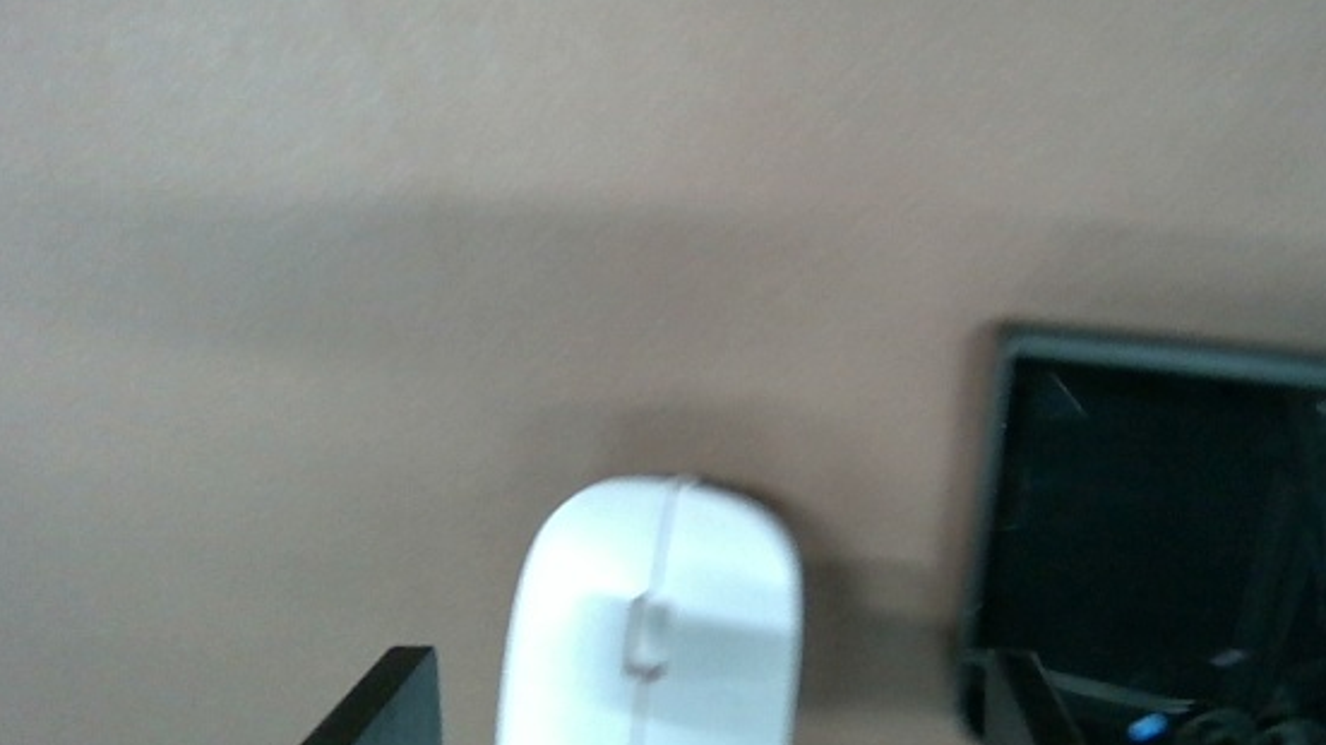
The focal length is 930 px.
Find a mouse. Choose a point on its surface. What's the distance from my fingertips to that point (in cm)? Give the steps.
Where the fingertips would meet: at (713, 701), depth ≈ 16.4 cm
Mouse: at (647, 695), depth ≈ 17.5 cm
Ahead = object depth − fingertip depth = 17.5 − 16.4 = 1.1 cm
Right of the fingertips ≈ -1.3 cm
Down from the fingertips ≈ 0.3 cm
Total distance = √(ahead² + right² + down²) = √(1.1² + (-1.3)² + 0.3²) = 1.7 cm
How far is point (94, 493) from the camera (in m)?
0.21
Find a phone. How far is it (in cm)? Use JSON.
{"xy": [1178, 546], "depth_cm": 16.6}
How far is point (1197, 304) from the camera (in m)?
0.17
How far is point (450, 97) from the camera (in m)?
0.18
